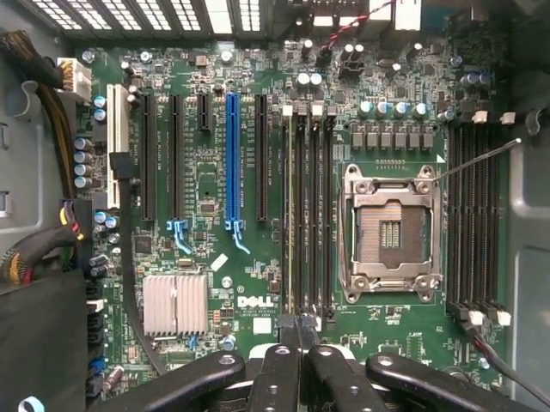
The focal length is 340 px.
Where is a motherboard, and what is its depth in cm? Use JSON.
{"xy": [289, 158], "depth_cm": 22.5}
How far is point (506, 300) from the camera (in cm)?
25.4
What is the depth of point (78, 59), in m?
0.25
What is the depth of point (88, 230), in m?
0.24
